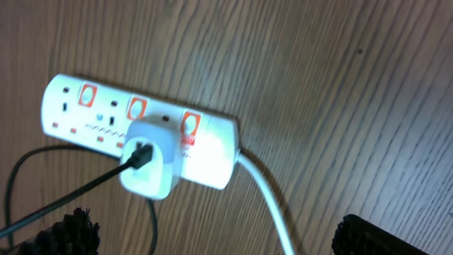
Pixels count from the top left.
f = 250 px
Is the white socket strip seen at (91, 110) to the gripper's left or to its right? left
how far forward must the claw go to be level with the white socket strip seen at (91, 110)
Give it in inches. 6.3
